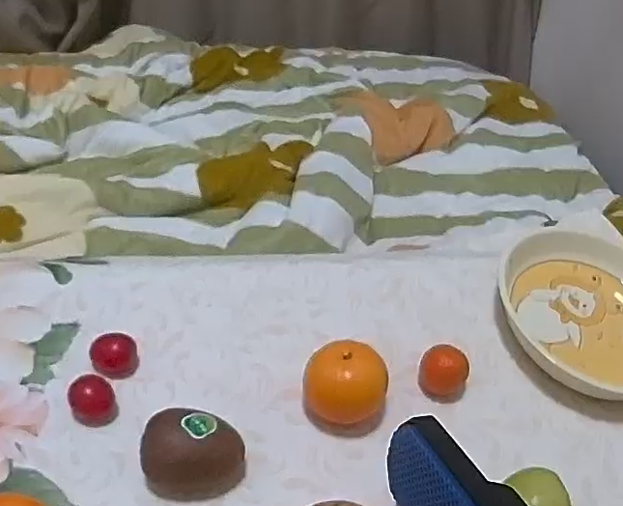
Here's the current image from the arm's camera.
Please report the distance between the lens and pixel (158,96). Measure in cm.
Somewhere near 116.0 cm.
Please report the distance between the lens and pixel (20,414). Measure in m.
Looks like 0.372 m.
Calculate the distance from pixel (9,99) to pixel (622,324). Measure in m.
Close to 1.065 m.
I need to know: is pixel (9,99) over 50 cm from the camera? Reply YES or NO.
YES
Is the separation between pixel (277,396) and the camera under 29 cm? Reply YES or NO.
NO
